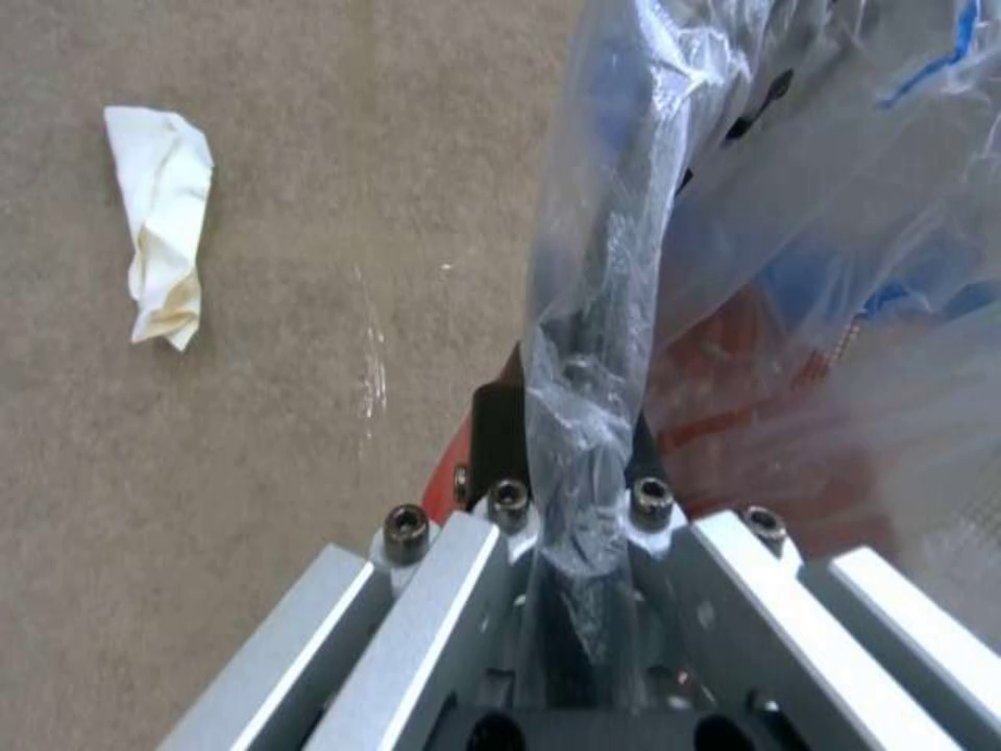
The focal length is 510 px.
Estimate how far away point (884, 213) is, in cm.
15.7
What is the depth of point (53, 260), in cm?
44.9
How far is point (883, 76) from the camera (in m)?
0.137
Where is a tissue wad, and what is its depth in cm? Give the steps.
Pixel: (163, 223)
Endpoints: (154, 110), (184, 349)
Span in the image = sqrt((184 - 154)^2 + (349 - 110)^2) = 241 px
Actual span ≈ 21.1 cm
Distance = focal length * actual span / span in the image = 510 * 21.1 / 241 = 44.7 cm
